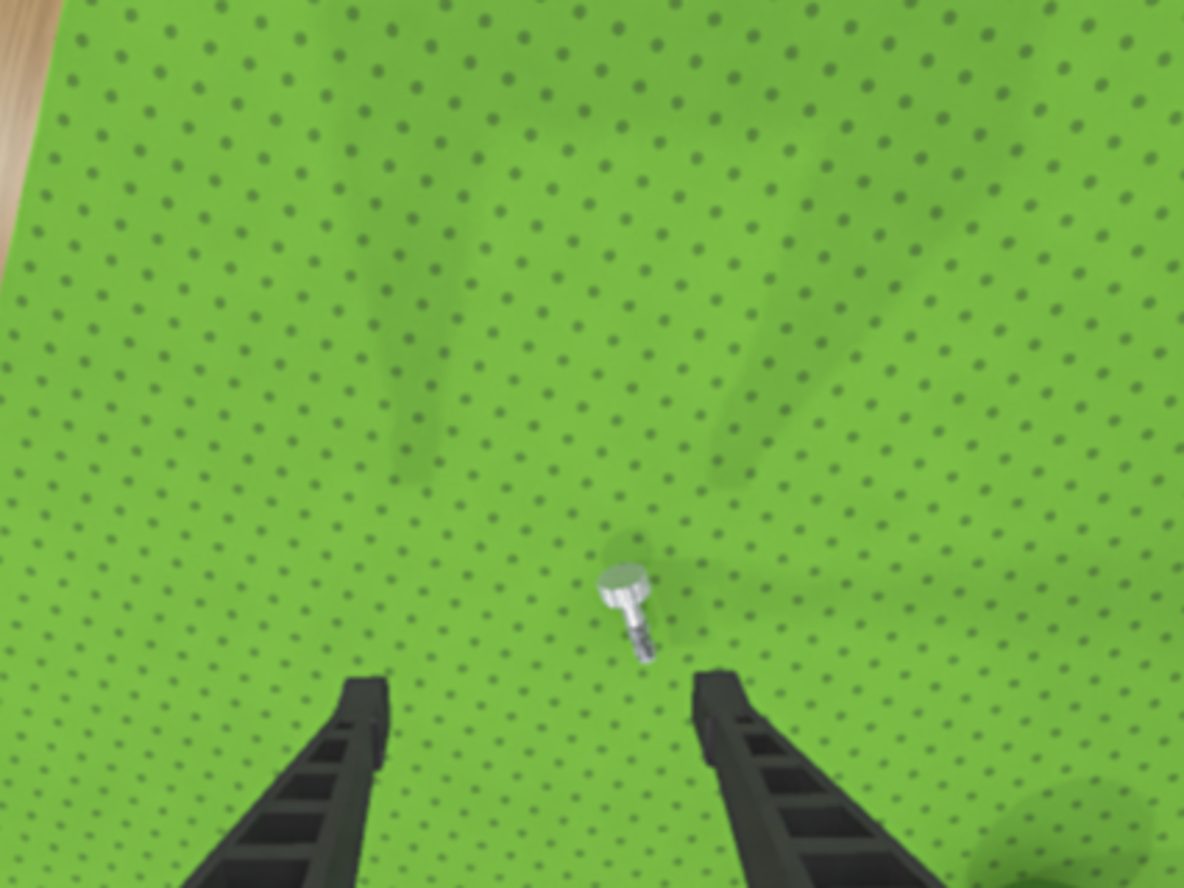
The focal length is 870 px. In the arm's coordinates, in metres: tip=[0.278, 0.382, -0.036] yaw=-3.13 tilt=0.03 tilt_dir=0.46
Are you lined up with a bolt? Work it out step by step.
Bolt: pixel (628, 594)
Spot straight below the gripper: (538, 593)
Error right in the picture: about 0.021 m
Error up in the picture: about 0.007 m
Picture right, in the arm's axes = (cos(yaw), sin(yaw)) = (cos(-3.13), sin(-3.13)) = (-1.000, -0.012)
Picture up, in the arm's axes = (-sin(yaw), cos(yaw)) = (0.012, -1.000)
Move = error right * picture right + error up * picture up = 0.021 * (-1.000, -0.012) + 0.007 * (0.012, -1.000) = (-0.021, -0.007) m
Target = tip + move = (0.278, 0.382) + (-0.021, -0.007) = (0.257, 0.375) m
Distance to move = sqrt((-0.021)^2 + (-0.007)^2) = 0.022 m
Lined up (within 0.02 m)? 0.022 >= 0.02, so no
